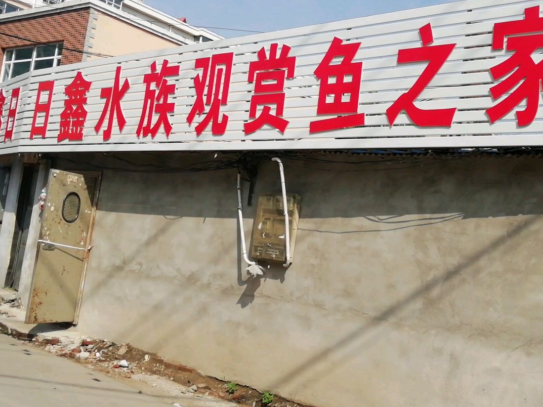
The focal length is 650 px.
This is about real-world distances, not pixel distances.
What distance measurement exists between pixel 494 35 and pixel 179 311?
5884 millimetres

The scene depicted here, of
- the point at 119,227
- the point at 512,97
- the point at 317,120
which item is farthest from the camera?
the point at 119,227

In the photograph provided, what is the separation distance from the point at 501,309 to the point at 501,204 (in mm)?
1033

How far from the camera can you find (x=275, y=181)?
28.4 ft

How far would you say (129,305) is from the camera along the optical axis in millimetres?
10545

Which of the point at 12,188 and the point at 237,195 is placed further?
the point at 12,188

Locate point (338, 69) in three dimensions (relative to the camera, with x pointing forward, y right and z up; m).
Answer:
(7.47, 0.78, 1.55)

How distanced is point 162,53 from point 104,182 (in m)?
2.79

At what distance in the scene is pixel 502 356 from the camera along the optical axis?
20.0ft

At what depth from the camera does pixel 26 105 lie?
12708mm

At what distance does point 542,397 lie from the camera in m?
5.75

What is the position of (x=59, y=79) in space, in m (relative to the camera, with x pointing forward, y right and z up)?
(11.90, -3.76, 2.21)

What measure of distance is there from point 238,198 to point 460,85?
3657 millimetres

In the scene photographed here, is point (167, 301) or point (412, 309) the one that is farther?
point (167, 301)

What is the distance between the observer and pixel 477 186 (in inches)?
258

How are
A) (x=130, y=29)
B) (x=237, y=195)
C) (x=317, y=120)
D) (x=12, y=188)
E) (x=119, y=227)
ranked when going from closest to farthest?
1. (x=317, y=120)
2. (x=237, y=195)
3. (x=119, y=227)
4. (x=12, y=188)
5. (x=130, y=29)

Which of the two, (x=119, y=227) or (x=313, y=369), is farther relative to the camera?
(x=119, y=227)

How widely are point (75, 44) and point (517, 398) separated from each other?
15259 millimetres

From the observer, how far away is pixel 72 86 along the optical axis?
1148cm

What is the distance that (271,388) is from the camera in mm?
8163

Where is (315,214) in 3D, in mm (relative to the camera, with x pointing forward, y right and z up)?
(8106, 558, -137)

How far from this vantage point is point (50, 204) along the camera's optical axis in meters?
10.9

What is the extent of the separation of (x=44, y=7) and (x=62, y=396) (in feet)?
46.6
